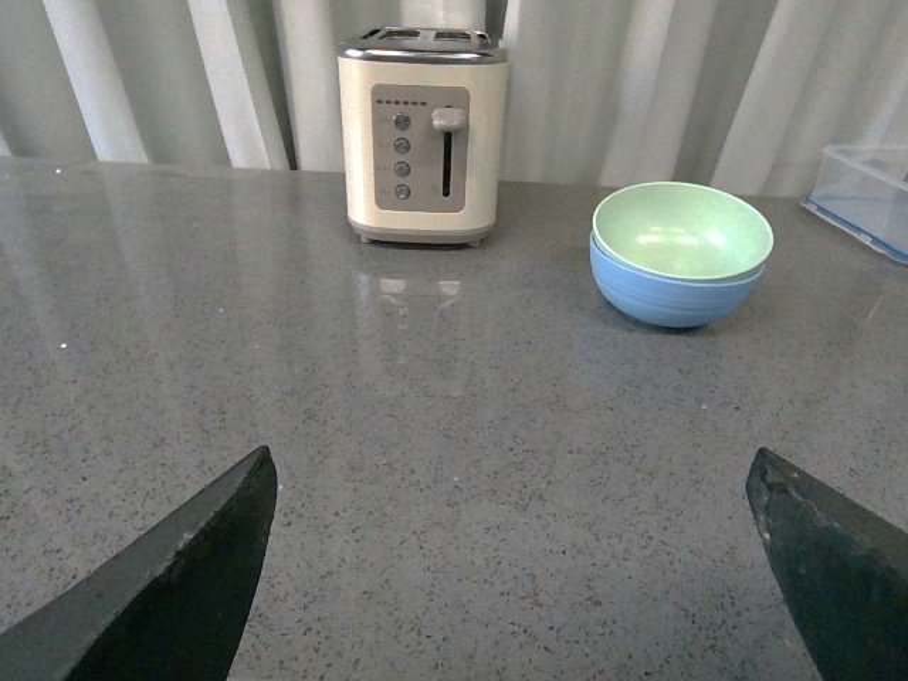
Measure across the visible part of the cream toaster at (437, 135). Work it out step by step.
Real span ≈ 14.1 cm
Edges: (343, 132), (501, 138)
Span in the image = √((501 - 343)² + (138 - 132)²) = 158 px
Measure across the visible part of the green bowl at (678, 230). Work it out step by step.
Real span ≈ 13.3 cm
Edges: (593, 220), (771, 242)
Span in the image = √((771 - 593)² + (242 - 220)²) = 179 px
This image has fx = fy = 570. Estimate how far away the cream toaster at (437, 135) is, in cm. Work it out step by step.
Depth = focal length · real span / span in the image = 570 · 14.1 / 158 = 50.9 cm
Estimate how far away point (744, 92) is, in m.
0.70
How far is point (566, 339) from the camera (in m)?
0.43
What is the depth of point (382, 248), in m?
0.57
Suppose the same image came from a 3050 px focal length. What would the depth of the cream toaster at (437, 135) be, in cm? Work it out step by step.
Depth = focal length · real span / span in the image = 3050 · 14.1 / 158 = 272.2 cm
